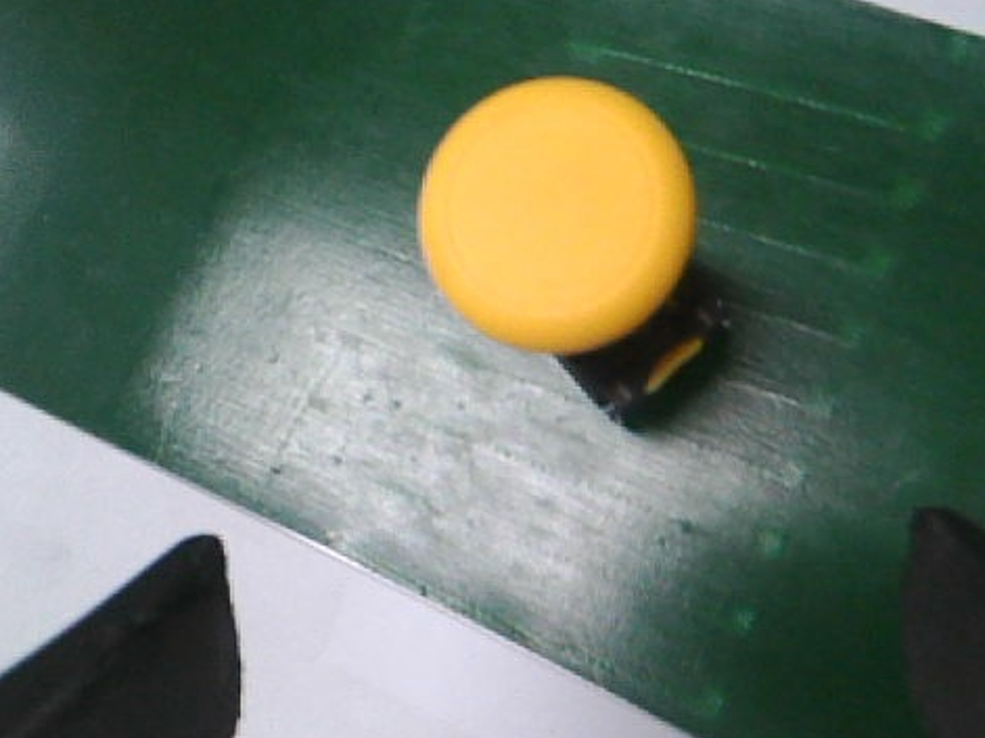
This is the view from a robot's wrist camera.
Measure the width of the yellow button at (557,197) from the image.
Options: 1.0 in | 1.5 in | 2.2 in | 3.4 in
1.5 in
